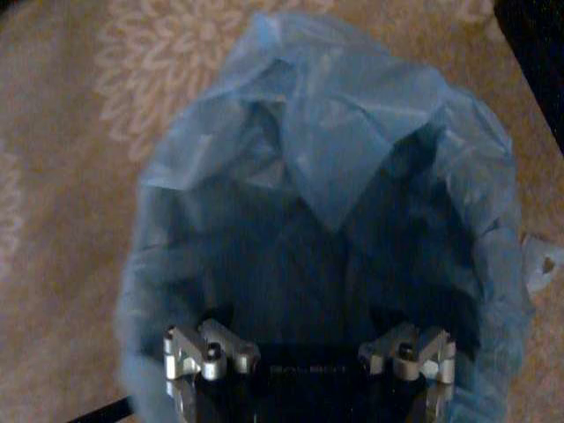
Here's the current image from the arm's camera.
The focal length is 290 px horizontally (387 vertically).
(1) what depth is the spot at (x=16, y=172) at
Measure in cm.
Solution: Looks like 51.7 centimetres.
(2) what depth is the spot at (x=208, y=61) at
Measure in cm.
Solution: Looks like 50.2 centimetres.
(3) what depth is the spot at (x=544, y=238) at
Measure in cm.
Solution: Looks like 38.0 centimetres.
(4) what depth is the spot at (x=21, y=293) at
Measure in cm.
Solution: Looks like 47.2 centimetres.
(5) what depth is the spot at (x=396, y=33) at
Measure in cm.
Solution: Looks like 46.1 centimetres.
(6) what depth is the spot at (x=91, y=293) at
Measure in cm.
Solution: Looks like 45.6 centimetres.
